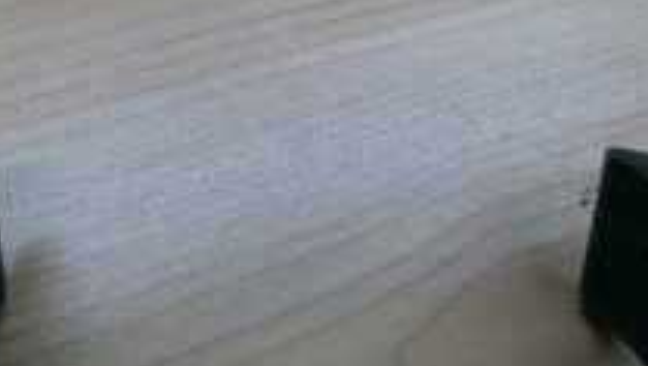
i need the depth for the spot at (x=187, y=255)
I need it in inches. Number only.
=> 4.0
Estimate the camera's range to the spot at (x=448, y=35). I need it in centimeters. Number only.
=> 12.5
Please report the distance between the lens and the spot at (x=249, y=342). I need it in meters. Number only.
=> 0.098
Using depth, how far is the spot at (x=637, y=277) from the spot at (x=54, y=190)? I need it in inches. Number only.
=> 3.2
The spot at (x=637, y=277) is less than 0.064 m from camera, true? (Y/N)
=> N
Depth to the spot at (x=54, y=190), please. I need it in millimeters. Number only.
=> 102
